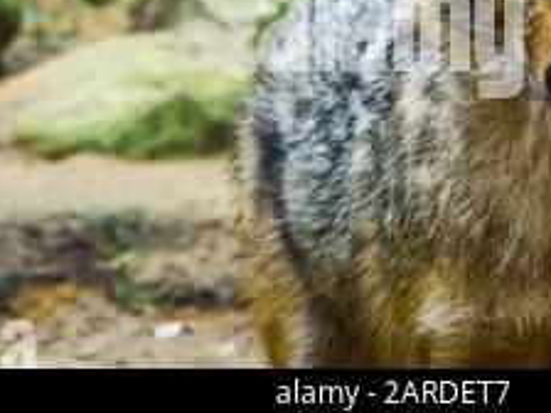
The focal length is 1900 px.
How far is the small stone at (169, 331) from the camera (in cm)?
751.2
